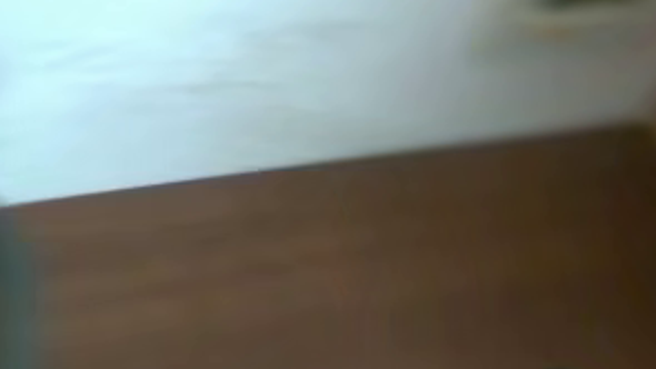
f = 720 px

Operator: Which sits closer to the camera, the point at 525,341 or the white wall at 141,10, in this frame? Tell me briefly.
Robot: The white wall at 141,10, it seems.
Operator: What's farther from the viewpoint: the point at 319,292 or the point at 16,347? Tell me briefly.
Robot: The point at 319,292 is the farther one.
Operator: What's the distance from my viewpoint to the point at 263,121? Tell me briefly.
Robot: 63.5 cm or so.
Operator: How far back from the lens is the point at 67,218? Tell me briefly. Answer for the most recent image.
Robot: Estimated at 64.0 cm.
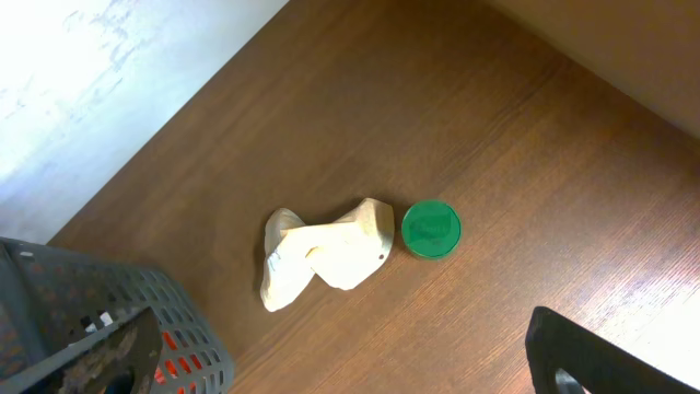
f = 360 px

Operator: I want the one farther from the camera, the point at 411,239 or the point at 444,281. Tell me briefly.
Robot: The point at 444,281, I'd say.
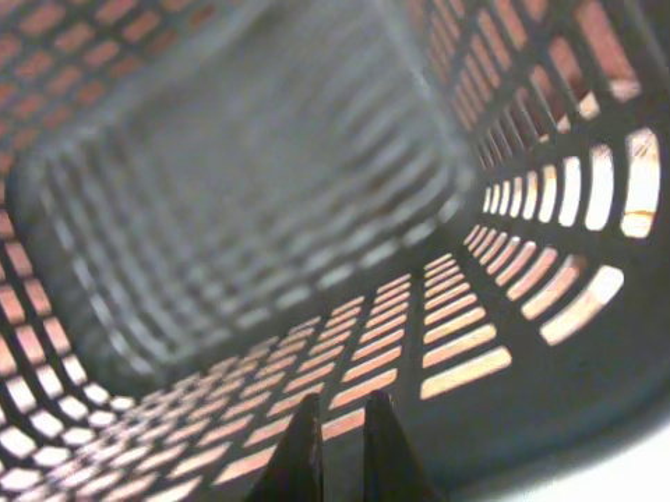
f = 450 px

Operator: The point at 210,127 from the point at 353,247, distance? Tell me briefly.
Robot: About 14.7 cm, straight-line.
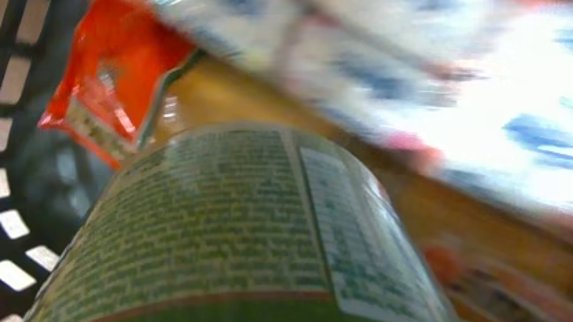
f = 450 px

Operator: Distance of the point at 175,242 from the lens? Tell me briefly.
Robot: It's 6.1 cm away.
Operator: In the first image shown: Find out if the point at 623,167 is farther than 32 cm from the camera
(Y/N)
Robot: Y
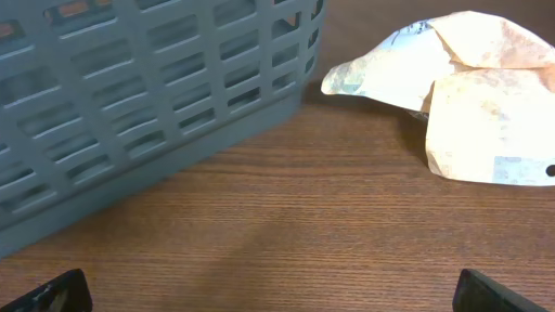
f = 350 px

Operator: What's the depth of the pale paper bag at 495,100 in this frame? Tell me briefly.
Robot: About 24.4 cm.
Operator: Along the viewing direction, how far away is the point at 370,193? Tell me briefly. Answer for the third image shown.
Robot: Close to 34.6 cm.
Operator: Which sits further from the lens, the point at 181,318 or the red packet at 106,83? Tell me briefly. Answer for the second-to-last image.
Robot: I think the red packet at 106,83.
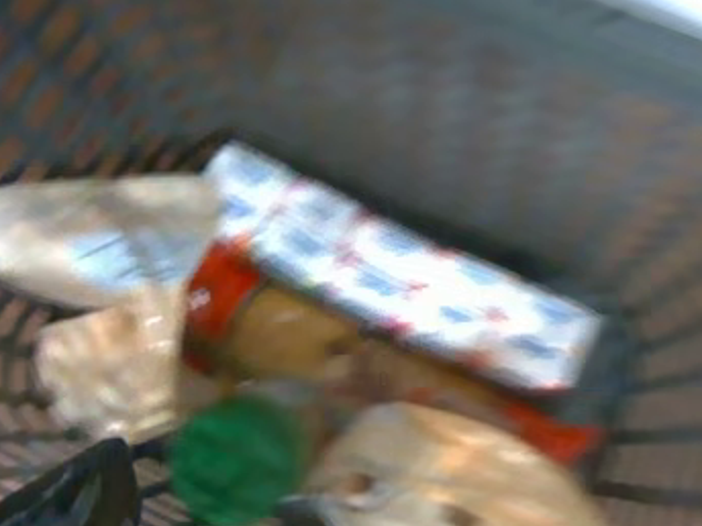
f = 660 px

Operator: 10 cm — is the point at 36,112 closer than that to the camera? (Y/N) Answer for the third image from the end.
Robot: N
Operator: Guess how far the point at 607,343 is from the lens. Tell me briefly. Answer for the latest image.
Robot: Somewhere near 44.9 cm.
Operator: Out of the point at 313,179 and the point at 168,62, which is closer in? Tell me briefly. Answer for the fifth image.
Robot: It looks like the point at 168,62 is nearer.
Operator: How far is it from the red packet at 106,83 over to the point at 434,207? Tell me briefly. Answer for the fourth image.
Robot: The distance is about 14.6 cm.
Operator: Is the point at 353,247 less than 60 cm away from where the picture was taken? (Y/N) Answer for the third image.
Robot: Y
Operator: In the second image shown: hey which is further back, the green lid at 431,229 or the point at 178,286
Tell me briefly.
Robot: That would be the point at 178,286.
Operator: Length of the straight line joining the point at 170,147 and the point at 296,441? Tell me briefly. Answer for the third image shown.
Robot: About 33.8 cm apart.
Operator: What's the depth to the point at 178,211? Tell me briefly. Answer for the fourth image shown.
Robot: The point at 178,211 sits about 6.6 cm away.
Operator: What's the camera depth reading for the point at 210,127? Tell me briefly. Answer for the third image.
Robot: The camera is 35.8 cm from the point at 210,127.
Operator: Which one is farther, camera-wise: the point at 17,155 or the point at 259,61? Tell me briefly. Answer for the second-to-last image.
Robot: The point at 259,61 is the farther one.
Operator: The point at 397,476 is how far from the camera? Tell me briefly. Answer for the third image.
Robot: Somewhere near 6.2 cm.
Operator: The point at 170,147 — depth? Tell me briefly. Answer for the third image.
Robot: Looks like 36.6 cm.
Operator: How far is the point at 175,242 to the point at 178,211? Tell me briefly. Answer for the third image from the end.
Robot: ~0.7 cm
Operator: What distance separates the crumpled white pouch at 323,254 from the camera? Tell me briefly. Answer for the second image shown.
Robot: Its depth is about 45.2 cm.
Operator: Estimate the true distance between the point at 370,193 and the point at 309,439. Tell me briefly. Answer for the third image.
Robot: My estimate is 28.4 cm.
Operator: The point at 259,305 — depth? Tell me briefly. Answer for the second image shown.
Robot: The camera is 50.7 cm from the point at 259,305.
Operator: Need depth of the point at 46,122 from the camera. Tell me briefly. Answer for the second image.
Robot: Approximately 47.2 cm.
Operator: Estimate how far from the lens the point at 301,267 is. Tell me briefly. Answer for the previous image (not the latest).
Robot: The point at 301,267 sits about 22.2 cm away.
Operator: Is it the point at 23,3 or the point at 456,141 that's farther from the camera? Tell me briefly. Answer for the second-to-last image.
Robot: My answer is the point at 456,141.
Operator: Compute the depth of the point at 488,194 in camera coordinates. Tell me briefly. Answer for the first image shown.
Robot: I'd say 72.6 cm.
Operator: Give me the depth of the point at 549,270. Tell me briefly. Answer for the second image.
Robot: About 43.8 cm.
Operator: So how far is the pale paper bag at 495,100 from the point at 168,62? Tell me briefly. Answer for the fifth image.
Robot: Roughly 21.9 cm.
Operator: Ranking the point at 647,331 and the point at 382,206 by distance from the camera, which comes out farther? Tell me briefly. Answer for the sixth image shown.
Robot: The point at 382,206 is more distant.
